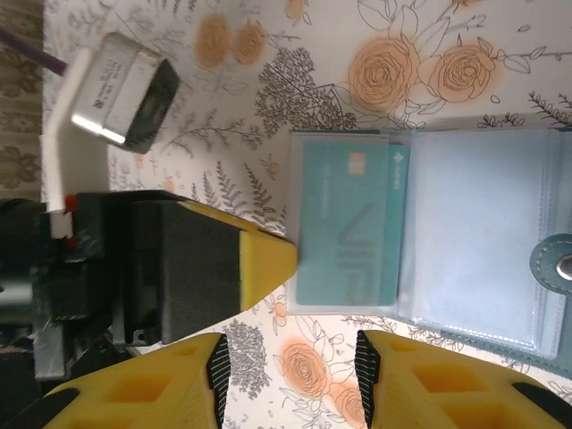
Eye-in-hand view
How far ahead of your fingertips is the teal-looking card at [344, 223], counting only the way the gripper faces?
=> 9.3 cm.
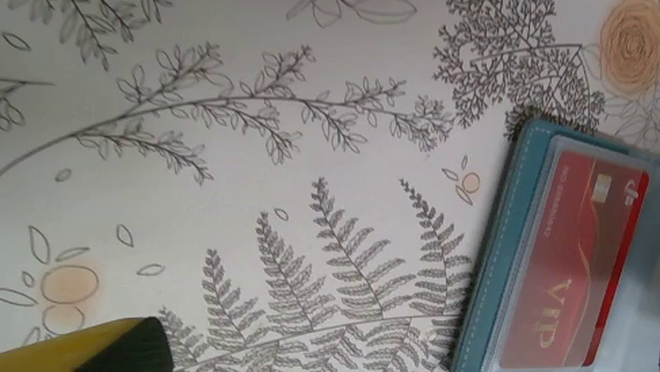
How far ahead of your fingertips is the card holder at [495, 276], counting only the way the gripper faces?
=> 8.3 cm.
